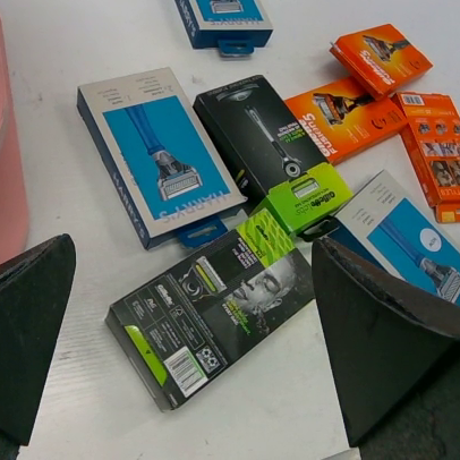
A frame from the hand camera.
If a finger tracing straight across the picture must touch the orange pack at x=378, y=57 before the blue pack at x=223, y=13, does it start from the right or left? right
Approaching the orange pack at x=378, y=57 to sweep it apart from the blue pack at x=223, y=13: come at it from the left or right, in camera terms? left
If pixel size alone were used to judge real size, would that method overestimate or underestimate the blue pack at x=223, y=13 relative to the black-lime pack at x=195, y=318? underestimate
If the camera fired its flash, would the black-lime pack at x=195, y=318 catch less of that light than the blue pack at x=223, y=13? no
